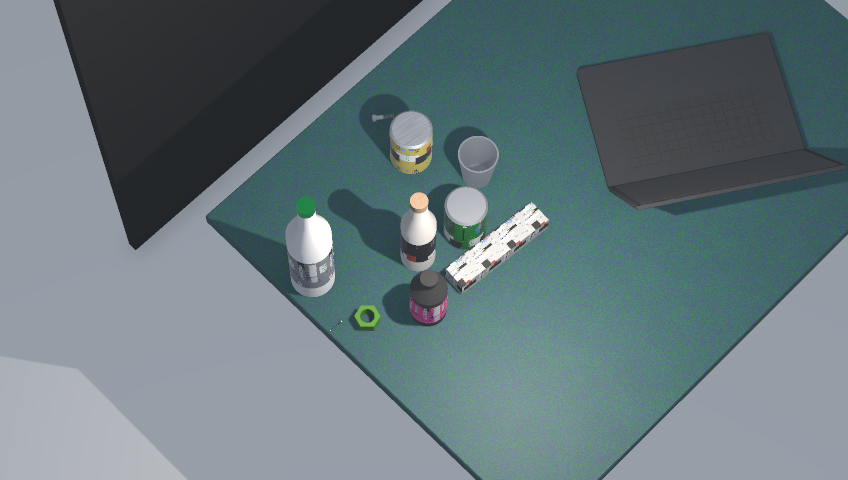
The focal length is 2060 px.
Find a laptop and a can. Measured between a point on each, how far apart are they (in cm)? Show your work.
Laptop: pixel (696, 123), depth ≈ 364.9 cm
Can: pixel (411, 142), depth ≈ 352.1 cm
Difference across the image ≈ 50.6 cm
Depth difference = 364.9 - 352.1 = 12.8 cm
Total distance = √(difference across the image² + depth difference²) = √(50.6² + 12.8²) = 52.2 cm
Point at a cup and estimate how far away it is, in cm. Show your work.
Location: (477, 160)
Opposite edges: (468, 184), (483, 137)
Span in the image = √((483 - 468)² + (184 - 137)²) = 49 px
Actual span ≈ 8.5 cm
Depth = focal length · actual span / span in the image = 2060 · 8.5 / 49 = 357.3 cm
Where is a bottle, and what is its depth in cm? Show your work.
Location: (418, 234)
Opposite edges: (401, 231), (435, 231)
Span in the image = 435 - 401 = 34 px
Actual span ≈ 5.7 cm
Depth = focal length · actual span / span in the image = 2060 · 5.7 / 34 = 345.4 cm
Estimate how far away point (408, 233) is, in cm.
341.6
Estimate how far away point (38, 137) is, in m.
4.318
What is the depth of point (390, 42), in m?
4.415
